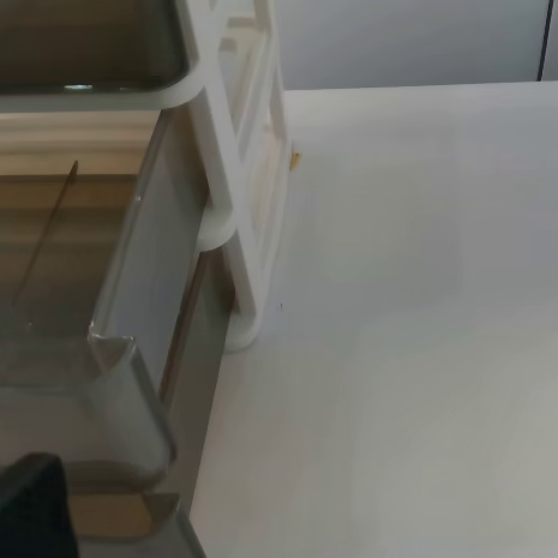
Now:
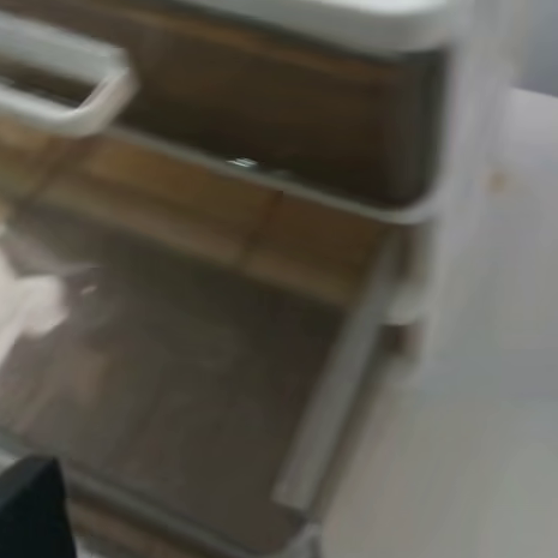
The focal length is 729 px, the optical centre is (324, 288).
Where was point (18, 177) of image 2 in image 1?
out of view
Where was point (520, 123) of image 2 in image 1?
[300, 113]
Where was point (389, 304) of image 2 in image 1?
[197, 220]
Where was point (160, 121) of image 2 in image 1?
out of view
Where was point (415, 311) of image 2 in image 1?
[227, 226]
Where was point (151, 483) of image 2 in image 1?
hidden
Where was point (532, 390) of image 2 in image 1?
[371, 311]
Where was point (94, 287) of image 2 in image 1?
out of view
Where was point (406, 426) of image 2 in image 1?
[262, 374]
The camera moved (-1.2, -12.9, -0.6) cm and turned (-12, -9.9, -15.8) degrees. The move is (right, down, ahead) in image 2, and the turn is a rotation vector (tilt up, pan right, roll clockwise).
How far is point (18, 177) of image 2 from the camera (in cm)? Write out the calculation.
Same point in image 1: out of view, so can't triangulate
Estimated depth ≈ 53.4 cm
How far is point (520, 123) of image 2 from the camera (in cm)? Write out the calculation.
Same point in image 1: (300, 113)
Lens distortion: small
With the camera's turn undone = (300, 113) rotated by (12, 9.9, 15.8) degrees = (504, -44)
Shift in y = -44 - 123 = -167 px
Pixels from centre = -44 - 288 = -332 px
Depth = (focal length · move down - pixels from centre · move ahead) / shift = (729 · (-12.9) - (-332) · (-0.6)) / (-167) = (-9404.1 - 199.2) / (-167) = -9603.3 / (-167) = 57.5 cm
